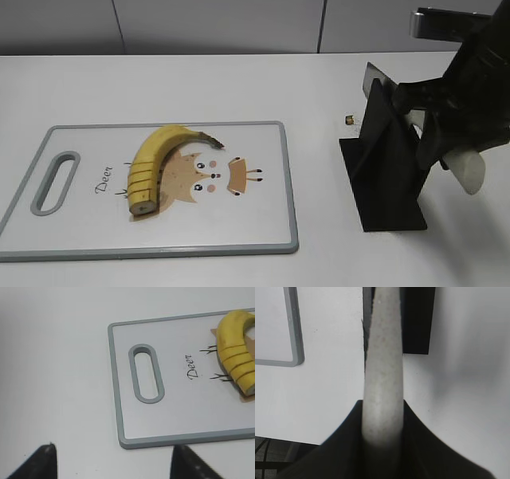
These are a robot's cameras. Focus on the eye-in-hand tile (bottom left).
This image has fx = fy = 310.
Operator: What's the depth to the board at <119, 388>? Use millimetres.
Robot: 434 mm
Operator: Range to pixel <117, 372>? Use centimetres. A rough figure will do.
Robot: 45 cm
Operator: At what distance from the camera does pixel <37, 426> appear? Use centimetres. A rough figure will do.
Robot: 40 cm
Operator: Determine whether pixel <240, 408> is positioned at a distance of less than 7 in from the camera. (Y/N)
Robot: N
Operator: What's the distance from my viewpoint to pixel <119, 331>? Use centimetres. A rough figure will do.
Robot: 51 cm
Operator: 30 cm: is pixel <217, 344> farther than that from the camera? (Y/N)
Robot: Y
